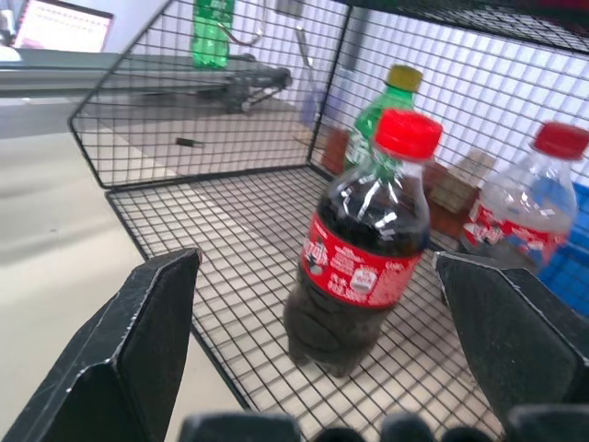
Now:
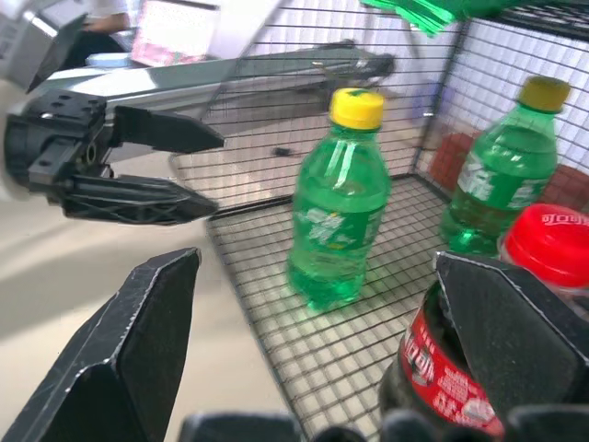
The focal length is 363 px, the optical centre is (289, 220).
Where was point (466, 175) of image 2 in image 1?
[351, 146]
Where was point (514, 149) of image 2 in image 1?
hidden
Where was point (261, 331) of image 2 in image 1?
hidden
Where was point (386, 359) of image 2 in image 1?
hidden
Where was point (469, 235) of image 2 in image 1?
hidden
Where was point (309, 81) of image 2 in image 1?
[211, 84]
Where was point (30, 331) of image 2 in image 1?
out of view
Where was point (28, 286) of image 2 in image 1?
out of view
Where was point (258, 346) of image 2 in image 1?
hidden
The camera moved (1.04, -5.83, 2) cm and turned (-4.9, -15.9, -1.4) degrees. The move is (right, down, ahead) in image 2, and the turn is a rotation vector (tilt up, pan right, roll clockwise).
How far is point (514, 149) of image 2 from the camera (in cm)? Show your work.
Match in image 1: hidden, so can't triangulate
Estimated depth ~ 26.1 cm
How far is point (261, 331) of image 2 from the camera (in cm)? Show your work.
Match in image 1: hidden, so can't triangulate
Estimated depth ~ 26.1 cm
